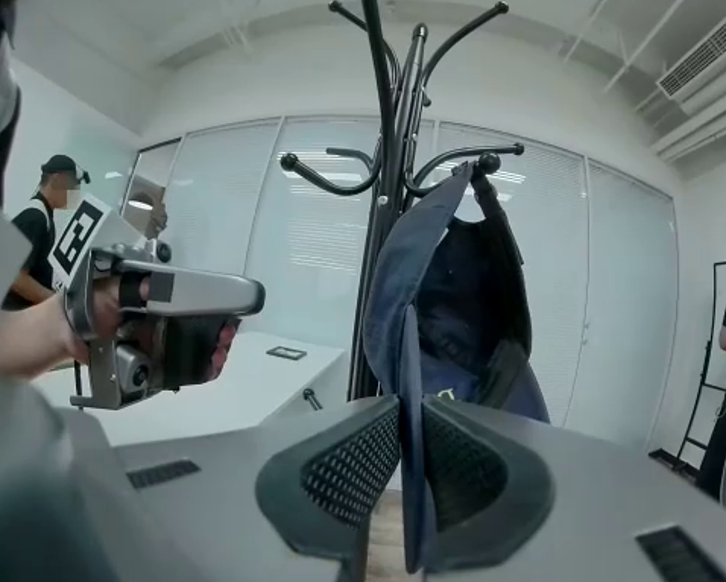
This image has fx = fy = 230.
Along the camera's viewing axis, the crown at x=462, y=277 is 136 millimeters out.
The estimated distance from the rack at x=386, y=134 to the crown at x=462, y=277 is 219 millimeters.
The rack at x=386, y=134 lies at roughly 249 millimeters from the camera.
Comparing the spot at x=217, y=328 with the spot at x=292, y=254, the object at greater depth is the spot at x=292, y=254.
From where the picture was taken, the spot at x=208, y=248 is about 1491 millimeters away.
